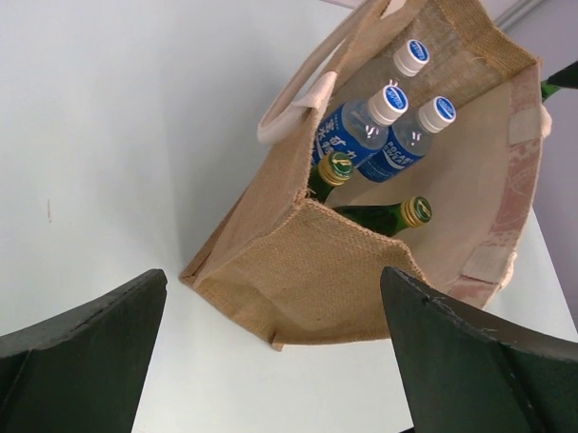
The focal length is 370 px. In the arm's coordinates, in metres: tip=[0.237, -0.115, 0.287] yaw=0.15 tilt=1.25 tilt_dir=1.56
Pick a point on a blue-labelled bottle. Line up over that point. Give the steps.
Blue-labelled bottle: at (354, 130)
Where the gripper would land: (164, 328)
Error right in the image ≈ 0.140 m
Error up in the image ≈ 0.178 m
Image right, in the arm's axes = (cos(yaw), sin(yaw)) = (cos(0.15), sin(0.15)) = (0.989, 0.149)
Image up, in the arm's axes = (-sin(yaw), cos(yaw)) = (-0.149, 0.989)
Move = error right × image right + error up × image up = 0.140 × (0.989, 0.149) + 0.178 × (-0.149, 0.989) = (0.112, 0.197) m
Goal = tip + move = (0.237, -0.115) + (0.112, 0.197) = (0.349, 0.082) m
Length of the move = √(0.112² + 0.197²) = 0.227 m
Lined up before the move (within 0.02 m)? 0.227 ≥ 0.02, so no
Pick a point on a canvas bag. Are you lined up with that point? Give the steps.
Canvas bag: at (289, 268)
Where the gripper would land: (164, 328)
Error right in the image ≈ 0.065 m
Error up in the image ≈ 0.034 m
Image right, in the arm's axes = (cos(yaw), sin(yaw)) = (cos(0.15), sin(0.15)) = (0.989, 0.149)
Image up, in the arm's axes = (-sin(yaw), cos(yaw)) = (-0.149, 0.989)
Move = error right × image right + error up × image up = 0.065 × (0.989, 0.149) + 0.034 × (-0.149, 0.989) = (0.059, 0.043) m
Goal = tip + move = (0.237, -0.115) + (0.059, 0.043) = (0.296, -0.072) m
Length of the move = √(0.059² + 0.043²) = 0.073 m
Lined up (within 0.02 m)? 0.073 ≥ 0.02, so no
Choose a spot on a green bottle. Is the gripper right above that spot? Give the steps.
Green bottle: at (333, 170)
Where the gripper would land: (164, 328)
Error right in the image ≈ 0.101 m
Error up in the image ≈ 0.117 m
Image right, in the arm's axes = (cos(yaw), sin(yaw)) = (cos(0.15), sin(0.15)) = (0.989, 0.149)
Image up, in the arm's axes = (-sin(yaw), cos(yaw)) = (-0.149, 0.989)
Move = error right × image right + error up × image up = 0.101 × (0.989, 0.149) + 0.117 × (-0.149, 0.989) = (0.082, 0.131) m
Goal = tip + move = (0.237, -0.115) + (0.082, 0.131) = (0.319, 0.016) m
Length of the move = √(0.082² + 0.131²) = 0.155 m
Lined up (within 0.02 m)? 0.155 ≥ 0.02, so no
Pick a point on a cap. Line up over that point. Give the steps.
Cap: at (388, 104)
Where the gripper would land: (164, 328)
Error right in the image ≈ 0.149 m
Error up in the image ≈ 0.184 m
Image right, in the arm's axes = (cos(yaw), sin(yaw)) = (cos(0.15), sin(0.15)) = (0.989, 0.149)
Image up, in the arm's axes = (-sin(yaw), cos(yaw)) = (-0.149, 0.989)
Move = error right × image right + error up × image up = 0.149 × (0.989, 0.149) + 0.184 × (-0.149, 0.989) = (0.120, 0.204) m
Goal = tip + move = (0.237, -0.115) + (0.120, 0.204) = (0.357, 0.089) m
Length of the move = √(0.120² + 0.204²) = 0.237 m
Lined up before the move (within 0.02 m)? 0.237 ≥ 0.02, so no
